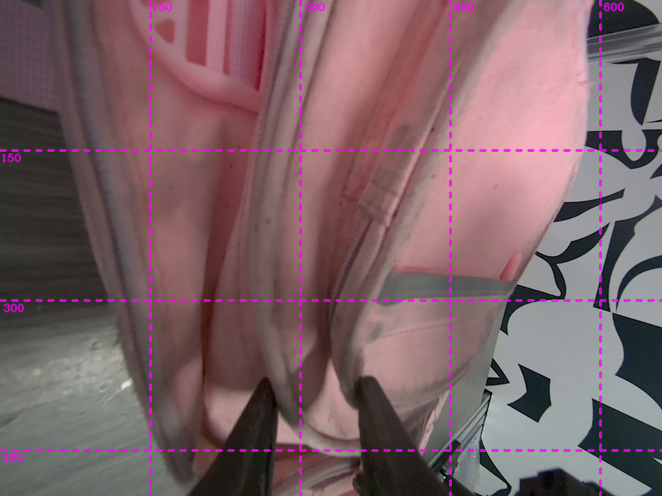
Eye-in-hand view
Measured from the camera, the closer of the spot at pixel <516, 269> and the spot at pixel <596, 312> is the spot at pixel <516, 269>.
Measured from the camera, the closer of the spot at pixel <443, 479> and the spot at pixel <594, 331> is the spot at pixel <443, 479>.
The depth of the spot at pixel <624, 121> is 56.8 cm.
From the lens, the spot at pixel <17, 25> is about 6.9 cm away.
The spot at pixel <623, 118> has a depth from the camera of 56.9 cm.
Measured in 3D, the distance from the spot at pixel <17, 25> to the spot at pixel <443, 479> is 60.7 cm.
